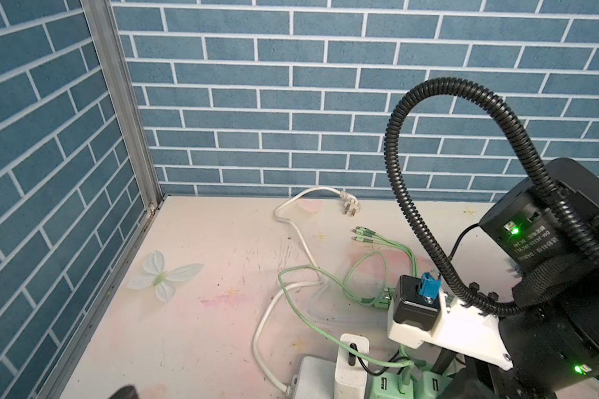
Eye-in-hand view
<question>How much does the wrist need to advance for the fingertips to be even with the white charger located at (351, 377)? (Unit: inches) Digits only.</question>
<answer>6</answer>
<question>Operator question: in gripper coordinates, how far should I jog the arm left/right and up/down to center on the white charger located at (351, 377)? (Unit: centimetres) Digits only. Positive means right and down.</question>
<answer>+6, +20</answer>
